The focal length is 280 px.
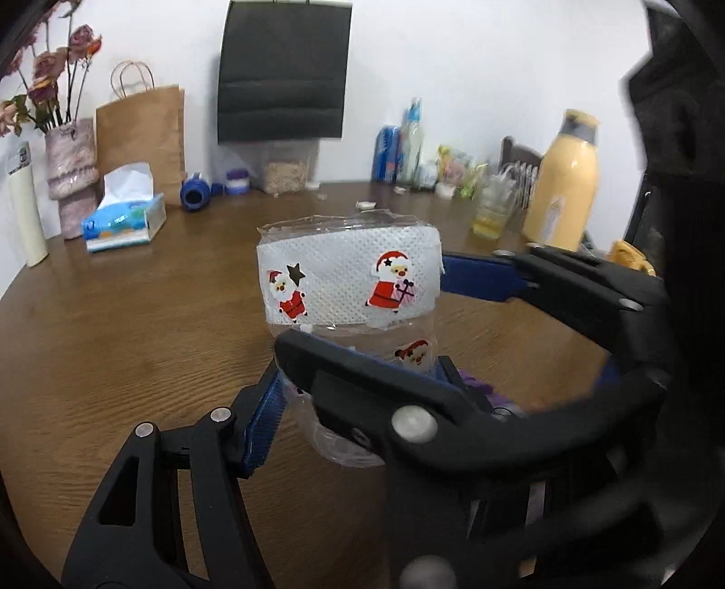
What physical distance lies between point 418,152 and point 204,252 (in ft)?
2.148

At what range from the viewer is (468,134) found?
82.8 centimetres

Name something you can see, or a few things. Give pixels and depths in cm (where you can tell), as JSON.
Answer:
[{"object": "yellow thermos", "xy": [567, 181], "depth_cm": 40.1}, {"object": "tissue box", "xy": [125, 222]}, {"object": "brown table", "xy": [136, 335], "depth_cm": 18.7}, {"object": "brown paper bag", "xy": [141, 136]}, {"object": "cup", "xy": [349, 290], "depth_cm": 8.5}]

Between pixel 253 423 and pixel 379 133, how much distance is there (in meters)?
0.781

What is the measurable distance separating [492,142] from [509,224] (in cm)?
55.0

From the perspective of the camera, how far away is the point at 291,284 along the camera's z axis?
0.288 ft

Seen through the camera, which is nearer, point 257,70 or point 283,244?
point 283,244

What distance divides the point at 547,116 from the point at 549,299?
152.5 centimetres

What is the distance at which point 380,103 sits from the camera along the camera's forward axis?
2.075 ft

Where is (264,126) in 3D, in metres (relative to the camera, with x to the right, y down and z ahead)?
(-0.184, -0.311, 0.440)

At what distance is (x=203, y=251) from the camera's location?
0.323 m

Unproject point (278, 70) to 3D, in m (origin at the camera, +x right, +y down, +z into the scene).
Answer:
(-0.156, -0.411, 0.384)

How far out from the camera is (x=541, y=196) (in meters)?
0.461

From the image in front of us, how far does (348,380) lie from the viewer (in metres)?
0.064

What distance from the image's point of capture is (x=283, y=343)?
74mm

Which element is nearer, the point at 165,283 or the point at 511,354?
the point at 511,354

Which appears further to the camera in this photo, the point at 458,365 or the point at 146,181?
the point at 146,181

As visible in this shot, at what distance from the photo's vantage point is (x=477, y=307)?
28.5cm
